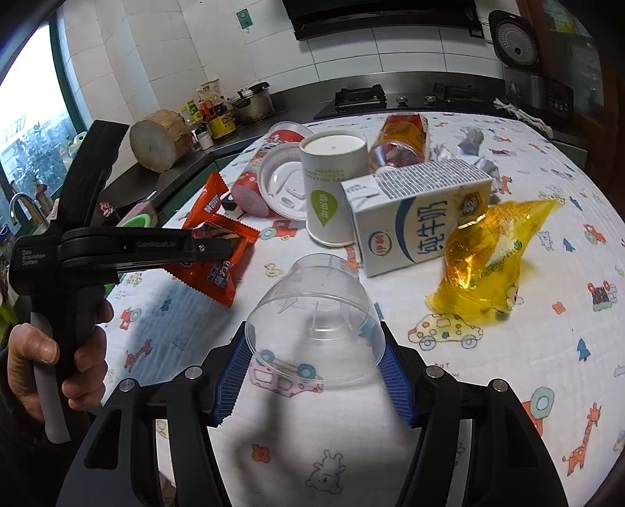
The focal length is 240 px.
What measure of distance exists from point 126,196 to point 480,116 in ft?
4.837

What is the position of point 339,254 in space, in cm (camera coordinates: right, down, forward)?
(2.4, -1.0, 20.8)

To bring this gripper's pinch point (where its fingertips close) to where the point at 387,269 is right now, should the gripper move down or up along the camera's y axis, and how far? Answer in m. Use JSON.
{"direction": "up", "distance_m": 0.034}

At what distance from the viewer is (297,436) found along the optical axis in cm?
11.4

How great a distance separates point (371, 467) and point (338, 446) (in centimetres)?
2.3

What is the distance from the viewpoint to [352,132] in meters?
0.179

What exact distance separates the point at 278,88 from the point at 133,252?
1344 millimetres

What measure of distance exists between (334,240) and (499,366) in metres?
0.164

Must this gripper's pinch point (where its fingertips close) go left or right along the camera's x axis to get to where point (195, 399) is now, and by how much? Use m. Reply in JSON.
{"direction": "left", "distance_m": 0.038}

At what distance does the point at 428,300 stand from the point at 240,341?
0.125 meters

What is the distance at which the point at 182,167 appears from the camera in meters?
0.832

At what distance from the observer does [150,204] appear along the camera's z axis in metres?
0.620

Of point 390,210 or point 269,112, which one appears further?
point 269,112

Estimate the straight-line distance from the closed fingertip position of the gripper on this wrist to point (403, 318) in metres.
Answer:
0.064

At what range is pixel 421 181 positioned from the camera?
0.465ft

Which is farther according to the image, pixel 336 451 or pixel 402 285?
pixel 402 285

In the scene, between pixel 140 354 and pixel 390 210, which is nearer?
pixel 390 210

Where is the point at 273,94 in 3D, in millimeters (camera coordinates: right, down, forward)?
(-209, -941, 1067)

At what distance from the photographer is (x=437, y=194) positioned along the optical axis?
0.133 m

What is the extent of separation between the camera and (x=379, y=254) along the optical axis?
16.5cm

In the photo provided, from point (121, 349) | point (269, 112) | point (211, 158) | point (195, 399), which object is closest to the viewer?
point (195, 399)

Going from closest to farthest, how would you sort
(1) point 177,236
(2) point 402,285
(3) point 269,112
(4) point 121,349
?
1. (1) point 177,236
2. (2) point 402,285
3. (4) point 121,349
4. (3) point 269,112

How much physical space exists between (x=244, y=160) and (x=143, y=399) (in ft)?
1.779

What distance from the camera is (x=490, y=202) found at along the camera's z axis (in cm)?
20.0

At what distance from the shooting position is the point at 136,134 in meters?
0.793

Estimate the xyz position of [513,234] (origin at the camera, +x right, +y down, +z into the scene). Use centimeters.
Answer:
(12.2, -1.9, 10.7)

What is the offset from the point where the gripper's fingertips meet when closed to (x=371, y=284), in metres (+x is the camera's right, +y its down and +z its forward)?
(0.044, -0.022, 0.048)
